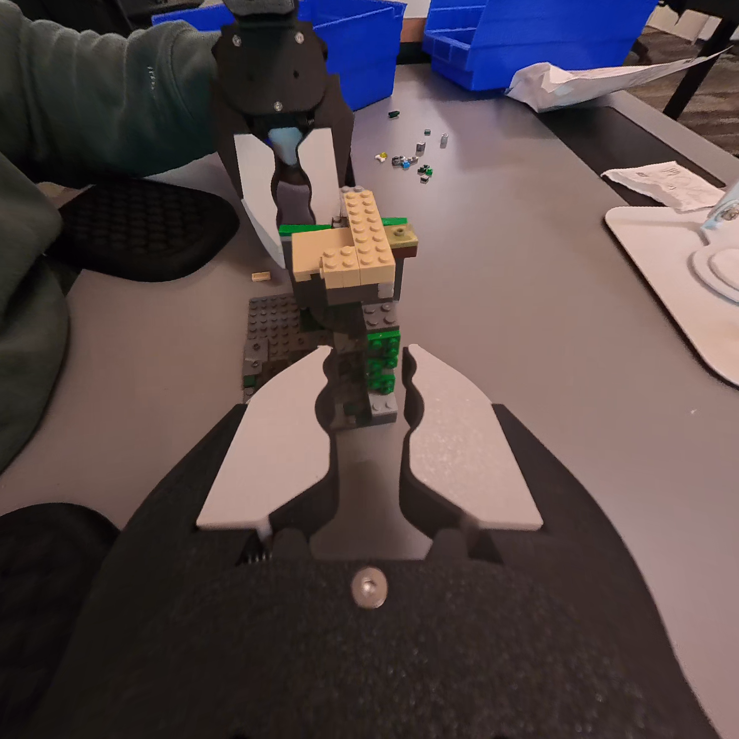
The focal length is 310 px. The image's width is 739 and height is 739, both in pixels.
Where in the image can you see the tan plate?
[260,276]

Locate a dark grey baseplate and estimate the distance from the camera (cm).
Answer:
(272, 320), 24.5 cm

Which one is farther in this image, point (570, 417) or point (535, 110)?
point (535, 110)

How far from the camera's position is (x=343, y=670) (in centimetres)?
4.1

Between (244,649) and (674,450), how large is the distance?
0.823ft

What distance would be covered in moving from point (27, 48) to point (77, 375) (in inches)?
11.41

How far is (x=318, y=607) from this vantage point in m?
0.047

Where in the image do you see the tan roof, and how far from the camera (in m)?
(360,239), 0.145 m

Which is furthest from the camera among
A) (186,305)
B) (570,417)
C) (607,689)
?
(186,305)

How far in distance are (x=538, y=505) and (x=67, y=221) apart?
0.428 metres

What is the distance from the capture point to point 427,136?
0.440 metres

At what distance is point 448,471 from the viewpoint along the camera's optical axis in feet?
0.240

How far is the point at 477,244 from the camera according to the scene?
0.303m

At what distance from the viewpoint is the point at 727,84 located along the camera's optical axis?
2.654m

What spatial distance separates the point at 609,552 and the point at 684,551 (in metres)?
0.166

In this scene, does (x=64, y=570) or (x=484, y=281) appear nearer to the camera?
(x=64, y=570)

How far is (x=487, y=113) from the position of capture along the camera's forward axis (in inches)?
19.05

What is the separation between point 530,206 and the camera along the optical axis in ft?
1.115

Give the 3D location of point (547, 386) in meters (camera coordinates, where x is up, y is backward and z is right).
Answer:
(-0.012, -0.215, 0.123)

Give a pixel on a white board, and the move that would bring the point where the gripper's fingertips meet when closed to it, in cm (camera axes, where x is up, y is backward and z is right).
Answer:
(671,280), offset (6.8, -12.3, 26.0)

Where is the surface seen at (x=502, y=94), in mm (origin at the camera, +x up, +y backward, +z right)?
(471, -531, 227)
